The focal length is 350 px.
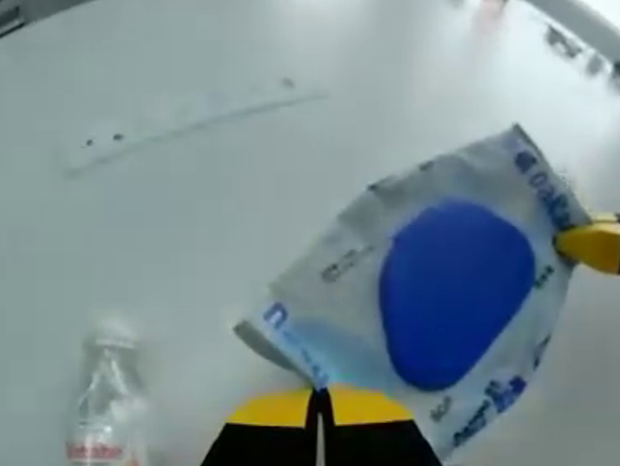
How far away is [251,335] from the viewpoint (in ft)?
0.43

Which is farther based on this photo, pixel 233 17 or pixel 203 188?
pixel 233 17

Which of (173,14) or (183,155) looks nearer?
(183,155)

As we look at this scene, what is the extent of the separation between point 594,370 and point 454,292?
0.22 metres

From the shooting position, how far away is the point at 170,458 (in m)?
0.17

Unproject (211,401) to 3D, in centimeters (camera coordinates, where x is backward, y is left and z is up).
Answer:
(-19.2, 6.0, -10.3)

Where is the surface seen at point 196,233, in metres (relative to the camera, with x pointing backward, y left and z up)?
(-0.259, 0.086, -0.001)

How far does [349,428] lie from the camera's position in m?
0.09

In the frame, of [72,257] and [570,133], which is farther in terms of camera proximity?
[570,133]

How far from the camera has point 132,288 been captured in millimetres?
226

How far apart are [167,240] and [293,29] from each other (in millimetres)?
408

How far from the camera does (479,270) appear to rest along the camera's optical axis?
0.17 meters

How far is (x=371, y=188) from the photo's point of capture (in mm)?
170

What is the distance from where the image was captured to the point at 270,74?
0.40m

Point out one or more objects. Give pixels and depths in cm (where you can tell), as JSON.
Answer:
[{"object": "clear pouch", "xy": [442, 293]}, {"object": "bottle", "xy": [107, 426], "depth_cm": 12.9}, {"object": "white table", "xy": [77, 243], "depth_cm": 23.7}]

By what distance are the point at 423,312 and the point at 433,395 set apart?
39 mm

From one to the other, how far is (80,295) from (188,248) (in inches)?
3.60

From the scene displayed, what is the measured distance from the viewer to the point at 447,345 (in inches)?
5.95
